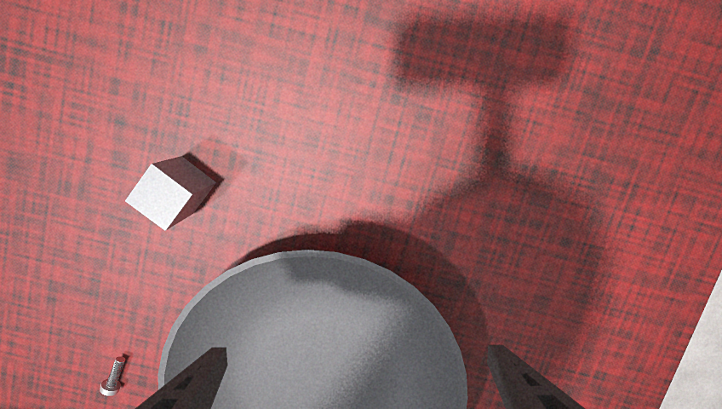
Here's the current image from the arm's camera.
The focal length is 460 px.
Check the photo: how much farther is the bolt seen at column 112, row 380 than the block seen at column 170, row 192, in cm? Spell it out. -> Five centimetres
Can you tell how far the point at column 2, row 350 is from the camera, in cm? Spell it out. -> Twenty-four centimetres
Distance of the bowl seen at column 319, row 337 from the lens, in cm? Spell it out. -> Twenty-three centimetres
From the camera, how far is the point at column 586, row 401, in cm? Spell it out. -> Twenty-five centimetres
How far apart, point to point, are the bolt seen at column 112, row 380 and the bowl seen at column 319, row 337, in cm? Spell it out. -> Eleven centimetres
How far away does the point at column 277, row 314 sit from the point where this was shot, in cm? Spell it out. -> Twenty-three centimetres
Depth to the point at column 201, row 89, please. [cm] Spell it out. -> Twenty-one centimetres
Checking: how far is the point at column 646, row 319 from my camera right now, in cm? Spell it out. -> Twenty-three centimetres
